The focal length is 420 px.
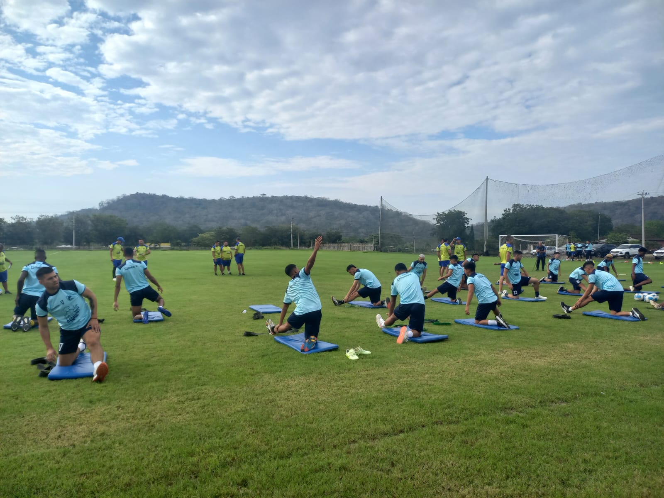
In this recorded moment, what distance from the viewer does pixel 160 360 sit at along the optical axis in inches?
254

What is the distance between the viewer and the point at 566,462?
141 inches

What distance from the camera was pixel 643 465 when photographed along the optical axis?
3.55m

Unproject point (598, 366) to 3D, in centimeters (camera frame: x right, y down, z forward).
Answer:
(398, 175, 624)

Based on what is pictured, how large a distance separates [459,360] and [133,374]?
4.83 meters

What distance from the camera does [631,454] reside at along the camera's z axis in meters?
3.70

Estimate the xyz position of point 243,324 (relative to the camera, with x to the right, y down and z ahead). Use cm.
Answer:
(-198, 169, 937)

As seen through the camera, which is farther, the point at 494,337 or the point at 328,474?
the point at 494,337

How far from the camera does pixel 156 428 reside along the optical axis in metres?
4.18

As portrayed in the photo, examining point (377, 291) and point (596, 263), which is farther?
point (596, 263)

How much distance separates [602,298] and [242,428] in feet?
32.0

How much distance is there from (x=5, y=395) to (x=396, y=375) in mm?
4852

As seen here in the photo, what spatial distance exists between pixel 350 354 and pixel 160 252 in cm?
5157

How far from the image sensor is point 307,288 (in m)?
7.66

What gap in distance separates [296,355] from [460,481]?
3848 mm

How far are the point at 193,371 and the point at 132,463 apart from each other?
2410 mm

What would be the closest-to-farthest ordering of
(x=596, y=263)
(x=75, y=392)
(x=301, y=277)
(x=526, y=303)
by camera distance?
(x=75, y=392), (x=301, y=277), (x=526, y=303), (x=596, y=263)

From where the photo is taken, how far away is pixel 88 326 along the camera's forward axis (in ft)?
19.3

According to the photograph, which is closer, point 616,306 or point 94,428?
point 94,428

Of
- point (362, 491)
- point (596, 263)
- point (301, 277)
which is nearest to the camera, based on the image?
point (362, 491)

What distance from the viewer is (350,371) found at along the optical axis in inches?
236

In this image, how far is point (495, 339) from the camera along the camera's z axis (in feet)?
26.2

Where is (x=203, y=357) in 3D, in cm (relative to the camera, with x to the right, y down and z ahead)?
(-204, 173, 666)
